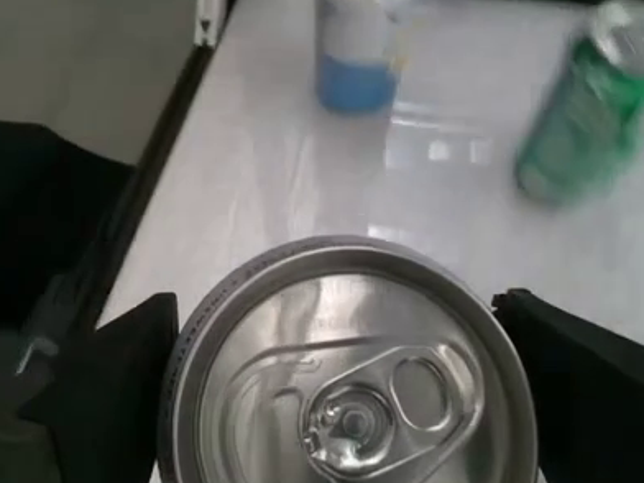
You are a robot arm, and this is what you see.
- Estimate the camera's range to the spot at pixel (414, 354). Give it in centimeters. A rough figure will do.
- Its depth is about 9 centimeters.
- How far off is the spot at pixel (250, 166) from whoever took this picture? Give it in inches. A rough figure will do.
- Looks like 16 inches.
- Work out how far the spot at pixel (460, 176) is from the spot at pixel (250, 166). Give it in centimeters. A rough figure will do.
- My estimate is 16 centimeters.
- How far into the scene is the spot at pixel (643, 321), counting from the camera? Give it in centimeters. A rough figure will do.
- Its depth is about 34 centimeters.
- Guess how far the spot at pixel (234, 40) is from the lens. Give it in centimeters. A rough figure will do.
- Its depth is about 48 centimeters.
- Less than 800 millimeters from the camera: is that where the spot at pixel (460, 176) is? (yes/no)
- Yes.
